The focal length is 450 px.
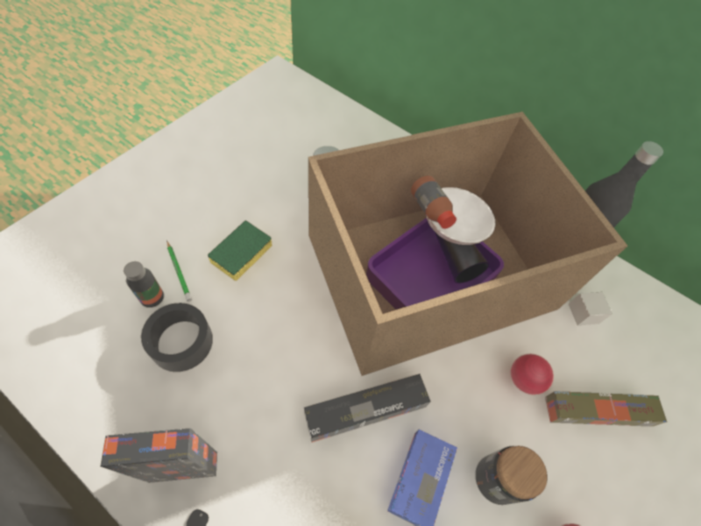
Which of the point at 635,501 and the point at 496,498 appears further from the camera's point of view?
the point at 635,501

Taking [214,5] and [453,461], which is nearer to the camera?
[453,461]

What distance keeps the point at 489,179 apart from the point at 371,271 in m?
0.337

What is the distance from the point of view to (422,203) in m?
0.781

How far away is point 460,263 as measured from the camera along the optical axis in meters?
0.814

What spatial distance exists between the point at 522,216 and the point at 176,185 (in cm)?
70.1

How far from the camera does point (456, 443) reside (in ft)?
2.346

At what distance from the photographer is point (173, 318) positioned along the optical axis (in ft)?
2.518

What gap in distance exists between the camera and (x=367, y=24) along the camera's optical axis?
3.368 feet

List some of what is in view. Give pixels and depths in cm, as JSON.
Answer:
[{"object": "cup", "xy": [463, 259], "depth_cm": 81.3}, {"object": "bottle", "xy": [434, 202], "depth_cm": 76.2}, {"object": "bowl", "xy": [468, 218], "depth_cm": 86.3}, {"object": "box", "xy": [159, 455], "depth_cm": 51.3}]

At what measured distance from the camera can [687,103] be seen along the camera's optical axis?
2.401 ft

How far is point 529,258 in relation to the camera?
0.879 meters

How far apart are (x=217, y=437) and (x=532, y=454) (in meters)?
0.459

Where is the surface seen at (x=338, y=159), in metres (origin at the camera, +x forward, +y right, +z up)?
(0.725, -0.019, 0.167)

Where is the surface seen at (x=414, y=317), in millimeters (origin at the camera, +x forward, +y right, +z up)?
(602, 86, -73)

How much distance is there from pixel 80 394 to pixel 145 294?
0.589 ft

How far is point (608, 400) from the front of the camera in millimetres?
731
